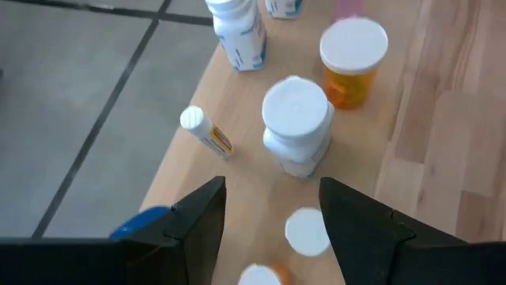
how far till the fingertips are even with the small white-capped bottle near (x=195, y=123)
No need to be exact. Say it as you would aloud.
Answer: eight centimetres
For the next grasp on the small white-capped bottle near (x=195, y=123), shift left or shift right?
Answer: left
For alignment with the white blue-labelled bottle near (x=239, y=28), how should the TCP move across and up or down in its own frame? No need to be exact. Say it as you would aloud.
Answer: left: two centimetres, then up: eight centimetres
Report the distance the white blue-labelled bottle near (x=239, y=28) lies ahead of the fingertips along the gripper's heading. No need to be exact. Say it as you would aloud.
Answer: fifteen centimetres
